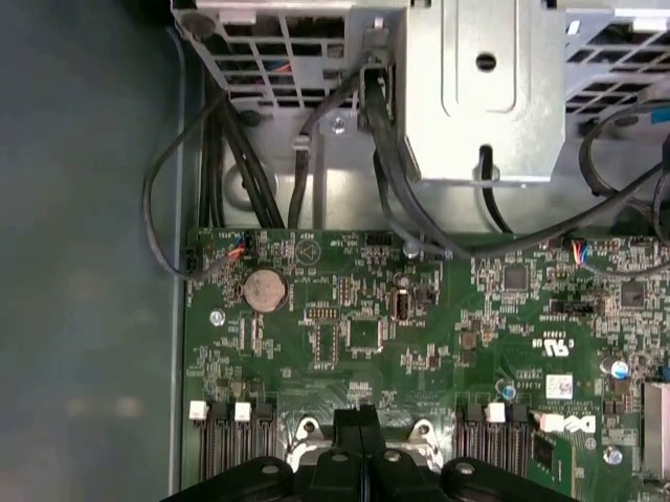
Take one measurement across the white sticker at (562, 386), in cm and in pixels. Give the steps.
Actual size ≈ 1.3 cm
Edge pixels: (545, 386), (572, 386)
Size in the image = 572 − 545 = 27 px
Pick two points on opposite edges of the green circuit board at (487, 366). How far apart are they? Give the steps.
Actual size ≈ 23.2 cm
Edge pixels: (184, 355), (655, 373)
Size in the image = √((655 − 184)² + (373 − 355)²) = 471 px
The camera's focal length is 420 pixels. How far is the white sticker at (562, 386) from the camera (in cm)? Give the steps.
Depth = focal length × actual size / size in the image = 420 × 1.3 / 27 = 20.2 cm
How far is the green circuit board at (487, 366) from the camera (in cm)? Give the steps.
Depth = focal length × actual size / size in the image = 420 × 23.2 / 471 = 20.7 cm
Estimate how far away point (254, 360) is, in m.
0.20
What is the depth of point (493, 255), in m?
0.20
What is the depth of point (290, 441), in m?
0.20
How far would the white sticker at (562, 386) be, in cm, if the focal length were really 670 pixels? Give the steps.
Depth = focal length × actual size / size in the image = 670 × 1.3 / 27 = 32.3 cm
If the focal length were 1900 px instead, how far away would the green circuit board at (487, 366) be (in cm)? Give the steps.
Depth = focal length × actual size / size in the image = 1900 × 23.2 / 471 = 93.6 cm
